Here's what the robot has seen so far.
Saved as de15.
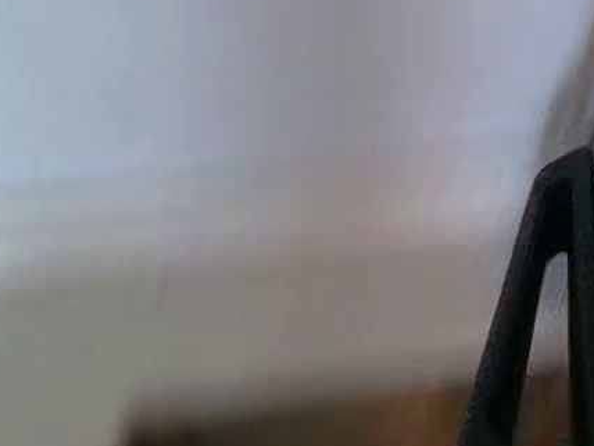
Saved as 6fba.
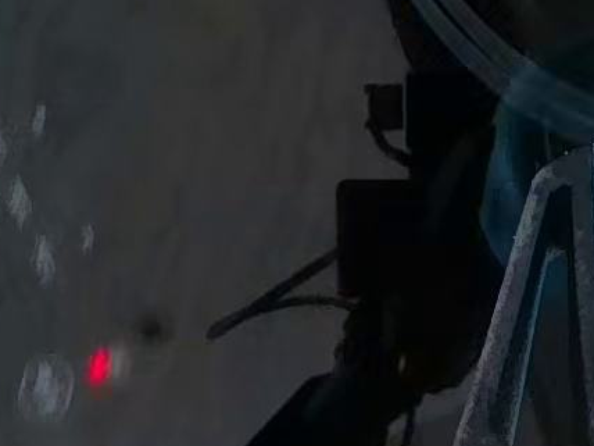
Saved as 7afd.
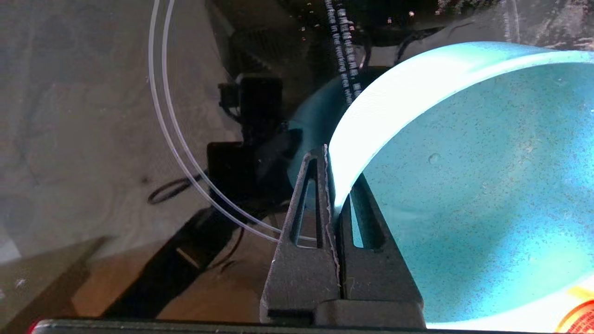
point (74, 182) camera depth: 16.7cm
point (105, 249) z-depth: 18.1cm
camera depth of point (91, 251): 18.1cm
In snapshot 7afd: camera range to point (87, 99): 16.2cm
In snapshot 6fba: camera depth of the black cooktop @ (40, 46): 24.3cm
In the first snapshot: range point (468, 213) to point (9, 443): 27.8cm
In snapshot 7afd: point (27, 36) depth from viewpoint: 16.4cm
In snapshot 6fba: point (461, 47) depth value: 23.6cm
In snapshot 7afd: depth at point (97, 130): 16.5cm
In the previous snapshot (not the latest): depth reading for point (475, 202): 23.9cm
